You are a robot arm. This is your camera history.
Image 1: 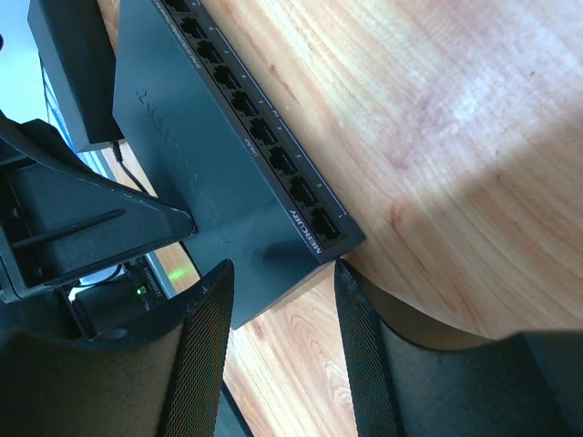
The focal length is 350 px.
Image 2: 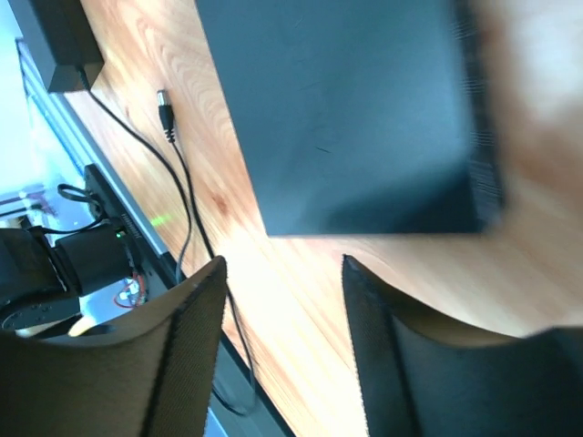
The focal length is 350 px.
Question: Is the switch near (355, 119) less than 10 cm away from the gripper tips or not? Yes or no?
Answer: Yes.

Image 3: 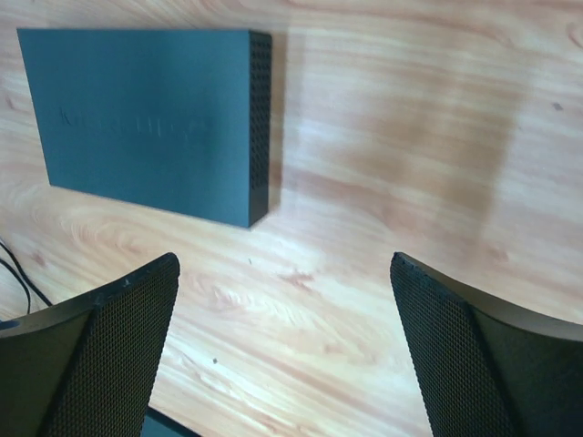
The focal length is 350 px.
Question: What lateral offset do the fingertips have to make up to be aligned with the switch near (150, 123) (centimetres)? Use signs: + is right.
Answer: -7.4

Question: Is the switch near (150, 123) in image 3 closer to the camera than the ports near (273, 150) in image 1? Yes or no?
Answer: No.

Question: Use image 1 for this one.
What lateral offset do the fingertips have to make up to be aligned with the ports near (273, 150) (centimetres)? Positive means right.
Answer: -0.4

